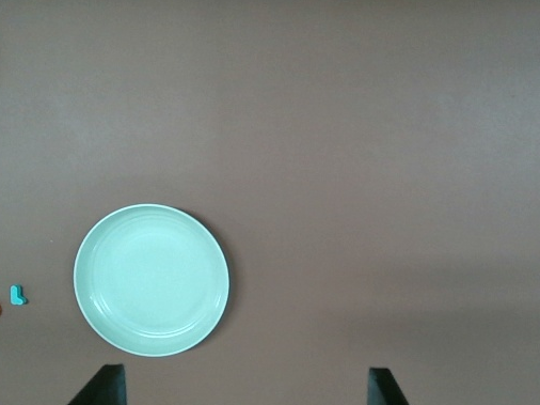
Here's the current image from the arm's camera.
**Question:** What would you say the width of the green plate is? Give it in millimetres. Leave out the unit.
**Answer:** 199

